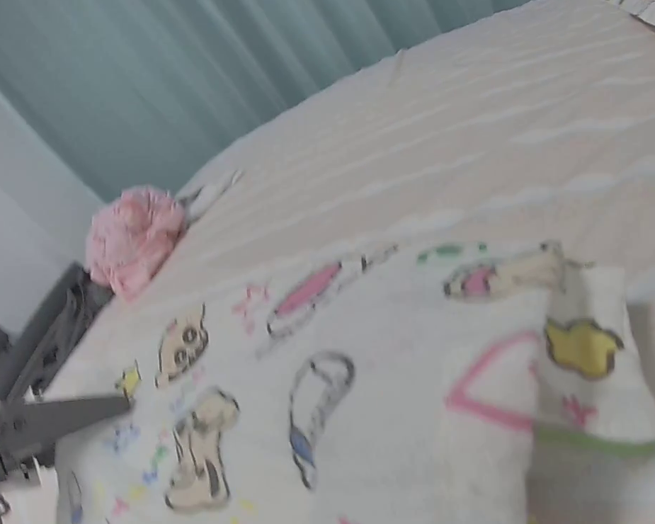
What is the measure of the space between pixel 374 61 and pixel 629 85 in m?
1.39

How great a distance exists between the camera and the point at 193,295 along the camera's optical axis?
15.90 inches

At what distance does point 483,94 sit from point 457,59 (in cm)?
27.6

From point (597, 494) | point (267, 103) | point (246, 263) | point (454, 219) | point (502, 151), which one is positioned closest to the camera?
point (597, 494)

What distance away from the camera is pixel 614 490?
6.6 cm

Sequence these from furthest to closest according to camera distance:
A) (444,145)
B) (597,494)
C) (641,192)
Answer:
(444,145) > (641,192) > (597,494)

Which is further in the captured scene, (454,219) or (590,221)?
(454,219)

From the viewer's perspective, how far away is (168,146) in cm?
209.9

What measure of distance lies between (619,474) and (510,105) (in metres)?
0.32

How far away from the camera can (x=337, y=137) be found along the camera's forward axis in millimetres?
556

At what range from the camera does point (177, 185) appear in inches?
89.69

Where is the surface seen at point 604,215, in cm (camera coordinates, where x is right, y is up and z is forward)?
(12.6, 3.0, 14.5)

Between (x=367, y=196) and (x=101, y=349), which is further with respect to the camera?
(x=101, y=349)

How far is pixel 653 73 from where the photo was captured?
8.90 inches

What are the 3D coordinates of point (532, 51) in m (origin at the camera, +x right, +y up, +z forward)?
(0.242, 0.289, 0.419)

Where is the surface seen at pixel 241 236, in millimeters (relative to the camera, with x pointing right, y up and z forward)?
(-102, 32, 450)

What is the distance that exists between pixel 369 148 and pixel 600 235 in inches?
12.06

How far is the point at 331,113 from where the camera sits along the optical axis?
2.521 feet

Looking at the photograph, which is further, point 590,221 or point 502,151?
point 502,151

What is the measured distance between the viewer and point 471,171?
245 mm

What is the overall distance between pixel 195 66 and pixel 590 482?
2037 millimetres

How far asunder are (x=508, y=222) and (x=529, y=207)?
0.050 ft

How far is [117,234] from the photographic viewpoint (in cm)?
67.1
